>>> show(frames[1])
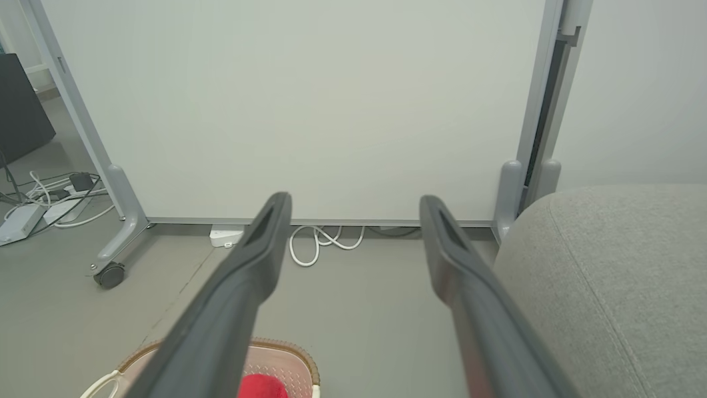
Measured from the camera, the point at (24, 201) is 1107 millimeters away.
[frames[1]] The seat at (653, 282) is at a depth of 258 millimeters.
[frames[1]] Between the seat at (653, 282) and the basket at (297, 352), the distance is 401 millimeters.
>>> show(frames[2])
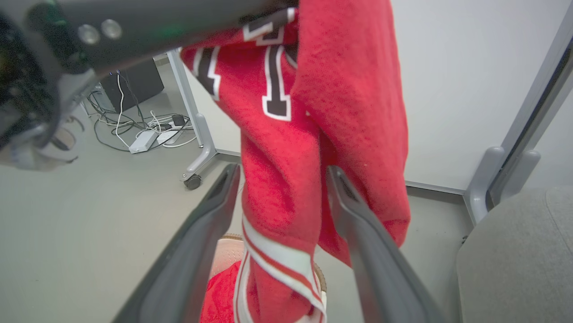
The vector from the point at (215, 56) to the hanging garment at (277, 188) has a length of 55 millimeters.
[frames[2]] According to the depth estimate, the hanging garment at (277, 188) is 88 millimeters from the camera.
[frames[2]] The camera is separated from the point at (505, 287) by 273 millimeters.
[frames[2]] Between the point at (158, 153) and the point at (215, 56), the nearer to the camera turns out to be the point at (215, 56).
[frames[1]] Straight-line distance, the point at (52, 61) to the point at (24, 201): 753 millimeters.
